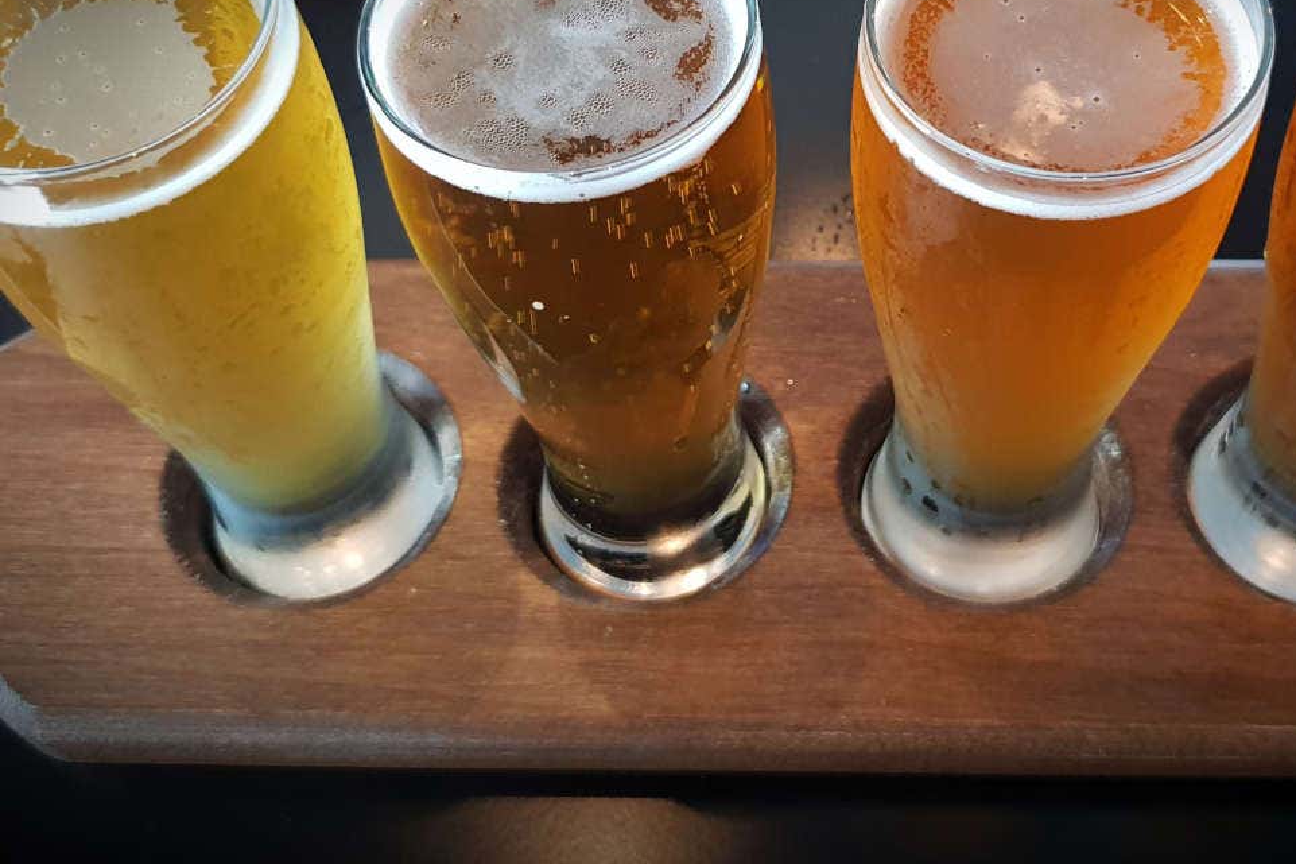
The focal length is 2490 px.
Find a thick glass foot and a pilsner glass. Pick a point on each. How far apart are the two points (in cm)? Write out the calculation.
Thick glass foot: at (989, 538), depth ~ 46.3 cm
Pilsner glass: at (1036, 201), depth ~ 36.6 cm
Difference in the image plane ~ 5.8 cm
Depth difference = 46.3 - 36.6 = 9.7 cm
Distance = sqrt(difference in the image plane**2 + depth difference**2) = sqrt(5.8**2 + 9.7**2) = 11.3 cm
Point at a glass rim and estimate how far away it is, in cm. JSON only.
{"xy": [1078, 175], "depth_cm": 35.8}
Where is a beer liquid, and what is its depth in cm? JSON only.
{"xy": [609, 244], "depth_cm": 37.5}
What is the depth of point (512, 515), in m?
0.47
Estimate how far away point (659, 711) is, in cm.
43.7
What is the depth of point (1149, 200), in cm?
36.7
